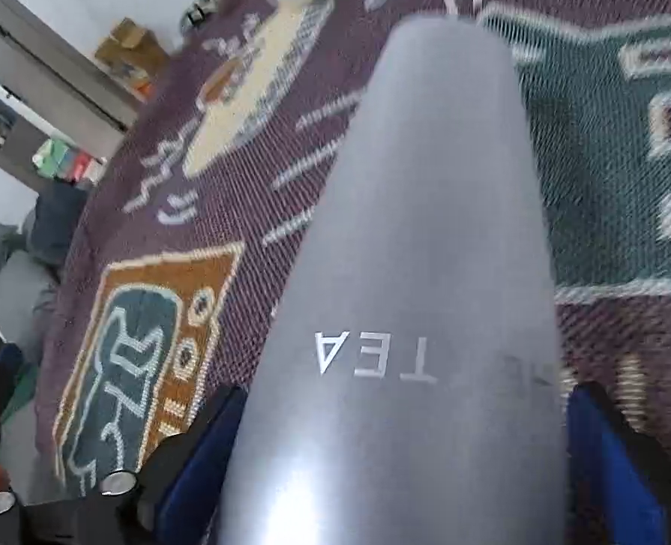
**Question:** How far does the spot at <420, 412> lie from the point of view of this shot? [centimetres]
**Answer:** 7.4

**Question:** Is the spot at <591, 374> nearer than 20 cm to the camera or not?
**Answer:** Yep.

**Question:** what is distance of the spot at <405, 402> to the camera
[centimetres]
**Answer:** 7.5

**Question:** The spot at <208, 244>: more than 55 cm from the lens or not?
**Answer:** Nope.

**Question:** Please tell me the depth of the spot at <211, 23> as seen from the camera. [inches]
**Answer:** 18.5

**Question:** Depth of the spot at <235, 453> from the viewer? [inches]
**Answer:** 3.5

